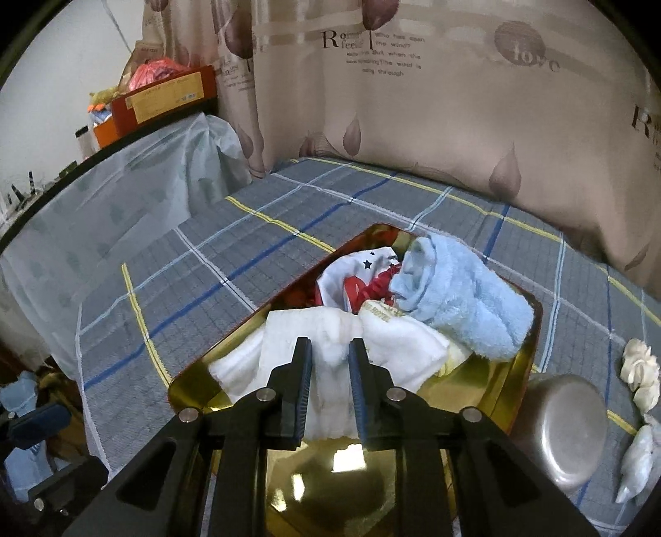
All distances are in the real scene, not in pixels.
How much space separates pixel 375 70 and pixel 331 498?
0.527 m

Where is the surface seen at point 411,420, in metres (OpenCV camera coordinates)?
(0.025, 0.042, 0.066)

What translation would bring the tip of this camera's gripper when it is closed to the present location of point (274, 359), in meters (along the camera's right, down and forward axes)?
(-0.035, 0.011, 0.018)

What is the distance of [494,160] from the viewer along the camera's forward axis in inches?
11.48

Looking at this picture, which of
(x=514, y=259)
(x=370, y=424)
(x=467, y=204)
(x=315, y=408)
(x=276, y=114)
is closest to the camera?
(x=370, y=424)

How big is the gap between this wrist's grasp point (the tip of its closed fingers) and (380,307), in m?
0.040

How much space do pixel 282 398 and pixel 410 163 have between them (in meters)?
0.424

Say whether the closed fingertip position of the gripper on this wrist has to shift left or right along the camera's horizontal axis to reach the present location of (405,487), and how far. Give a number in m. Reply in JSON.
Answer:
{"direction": "right", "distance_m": 0.016}

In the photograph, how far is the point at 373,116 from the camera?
14.79 inches

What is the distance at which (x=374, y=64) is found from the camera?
0.301 meters

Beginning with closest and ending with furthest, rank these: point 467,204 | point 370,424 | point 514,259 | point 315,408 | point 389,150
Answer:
1. point 370,424
2. point 315,408
3. point 514,259
4. point 467,204
5. point 389,150

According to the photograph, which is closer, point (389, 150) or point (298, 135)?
point (389, 150)

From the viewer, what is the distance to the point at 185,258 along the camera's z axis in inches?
11.91

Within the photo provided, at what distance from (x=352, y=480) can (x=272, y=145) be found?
1.945ft

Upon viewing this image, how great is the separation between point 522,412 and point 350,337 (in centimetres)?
13.8

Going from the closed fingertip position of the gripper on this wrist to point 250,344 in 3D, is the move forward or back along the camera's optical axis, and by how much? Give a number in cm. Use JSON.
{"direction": "forward", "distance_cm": 3.7}

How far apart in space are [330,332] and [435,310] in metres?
0.063

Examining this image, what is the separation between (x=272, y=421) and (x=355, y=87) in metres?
0.490

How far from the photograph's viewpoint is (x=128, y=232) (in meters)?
0.597

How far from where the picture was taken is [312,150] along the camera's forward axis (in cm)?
53.9

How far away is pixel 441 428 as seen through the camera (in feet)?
0.210

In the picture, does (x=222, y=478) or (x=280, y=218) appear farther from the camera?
(x=280, y=218)

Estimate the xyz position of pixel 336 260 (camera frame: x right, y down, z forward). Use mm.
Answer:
(6, -16, 204)

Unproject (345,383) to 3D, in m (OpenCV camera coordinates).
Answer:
(0.008, 0.051, 0.118)

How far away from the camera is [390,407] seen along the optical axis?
73 mm

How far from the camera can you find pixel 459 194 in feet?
1.163

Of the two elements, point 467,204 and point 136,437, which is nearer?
point 136,437
